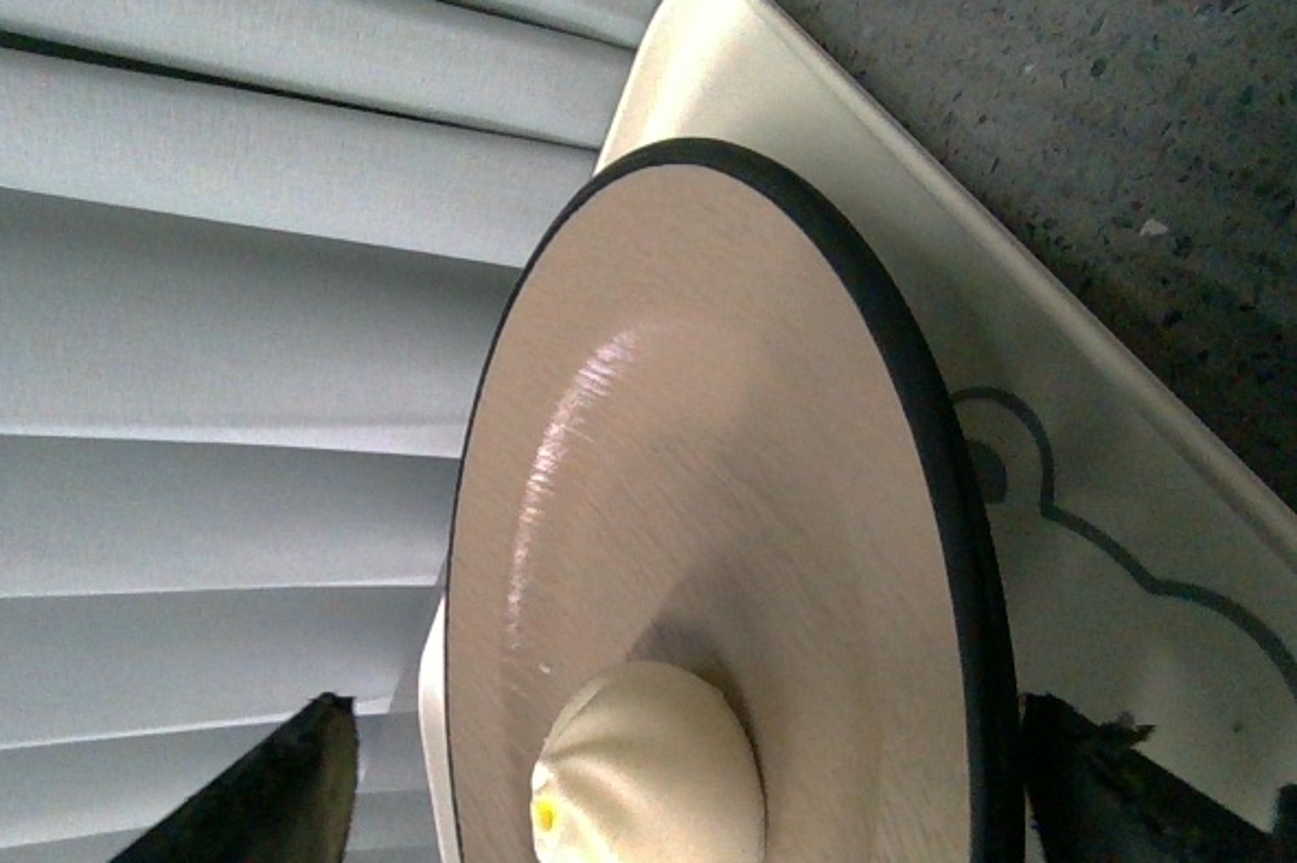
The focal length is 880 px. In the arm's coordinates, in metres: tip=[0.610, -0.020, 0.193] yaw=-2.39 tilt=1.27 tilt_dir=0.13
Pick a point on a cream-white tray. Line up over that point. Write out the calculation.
Cream-white tray: pixel (1122, 518)
Where the gripper would land: (1111, 698)
Error right in the image ≈ 0.002 m
Error up in the image ≈ 0.026 m
Image right, in the arm's axes = (cos(yaw), sin(yaw)) = (cos(-2.39), sin(-2.39)) = (-0.731, -0.683)
Image up, in the arm's axes = (-sin(yaw), cos(yaw)) = (0.683, -0.731)
Move = error right * image right + error up * image up = 0.002 * (-0.731, -0.683) + 0.026 * (0.683, -0.731) = (0.016, -0.020) m
Goal = tip + move = (0.610, -0.020) + (0.016, -0.020) = (0.626, -0.040) m
Length of the move = sqrt(0.016^2 + (-0.020)^2) = 0.026 m
Lined up already (within 0.02 m)? 0.026 >= 0.02, so no
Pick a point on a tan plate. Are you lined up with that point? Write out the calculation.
Tan plate: pixel (772, 428)
Where the gripper would land: (1111, 698)
Error right in the image ≈ -0.050 m
Error up in the image ≈ 0.045 m
Image right, in the arm's axes = (cos(yaw), sin(yaw)) = (cos(-2.39), sin(-2.39)) = (-0.731, -0.683)
Image up, in the arm's axes = (-sin(yaw), cos(yaw)) = (0.683, -0.731)
Move = error right * image right + error up * image up = -0.050 * (-0.731, -0.683) + 0.045 * (0.683, -0.731) = (0.067, 0.001) m
Goal = tip + move = (0.610, -0.020) + (0.067, 0.001) = (0.677, -0.019) m
Length of the move = sqrt(0.067^2 + 0.001^2) = 0.067 m
Lined up (within 0.02 m)? 0.067 >= 0.02, so no
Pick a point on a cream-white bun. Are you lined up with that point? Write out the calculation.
Cream-white bun: pixel (651, 807)
Where the gripper would land: (1111, 698)
Error right in the image ≈ -0.057 m
Error up in the image ≈ -0.026 m
Image right, in the arm's axes = (cos(yaw), sin(yaw)) = (cos(-2.39), sin(-2.39)) = (-0.731, -0.683)
Image up, in the arm's axes = (-sin(yaw), cos(yaw)) = (0.683, -0.731)
Move = error right * image right + error up * image up = -0.057 * (-0.731, -0.683) + (-0.026) * (0.683, -0.731) = (0.024, 0.058) m
Goal = tip + move = (0.610, -0.020) + (0.024, 0.058) = (0.634, 0.038) m
Length of the move = sqrt(0.024^2 + 0.058^2) = 0.063 m
Lined up (within 0.02 m)? 0.063 >= 0.02, so no
